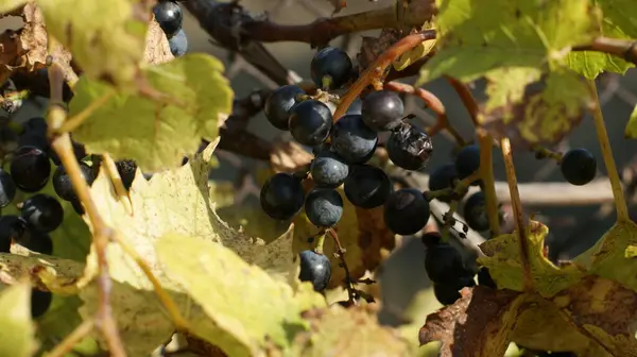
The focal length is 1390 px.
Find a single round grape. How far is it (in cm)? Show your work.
Pixel: (353, 139)
Endpoints: (341, 118), (364, 158)
Span in pixels = sqrt((364 - 341)^2 + (158 - 118)^2) = 46 px
Actual span ≈ 1.3 cm
Distance from the camera = focal length * actual span / span in pixels = 1390 * 1.3 / 46 = 39.3 cm
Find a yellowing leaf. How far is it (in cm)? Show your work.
Pixel: (157, 118)
Endpoints: (74, 137), (229, 90)
Span in pixels = sqrt((229 - 74)^2 + (137 - 90)^2) = 162 px
Actual span ≈ 4.0 cm
Distance from the camera = focal length * actual span / span in pixels = 1390 * 4.0 / 162 = 34.3 cm
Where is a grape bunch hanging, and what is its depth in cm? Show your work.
Pixel: (372, 181)
Endpoints: (267, 117), (502, 219)
Span in pixels = sqrt((502 - 267)^2 + (219 - 117)^2) = 256 px
Actual span ≈ 7.7 cm
Distance from the camera = focal length * actual span / span in pixels = 1390 * 7.7 / 256 = 41.8 cm
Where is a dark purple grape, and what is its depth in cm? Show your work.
Pixel: (30, 169)
Endpoints: (27, 147), (33, 191)
Span in pixels = sqrt((33 - 27)^2 + (191 - 147)^2) = 44 px
Actual span ≈ 1.4 cm
Distance from the camera = focal length * actual span / span in pixels = 1390 * 1.4 / 44 = 44.2 cm
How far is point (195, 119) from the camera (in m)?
0.345
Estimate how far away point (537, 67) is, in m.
0.341
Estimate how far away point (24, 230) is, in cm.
45.2
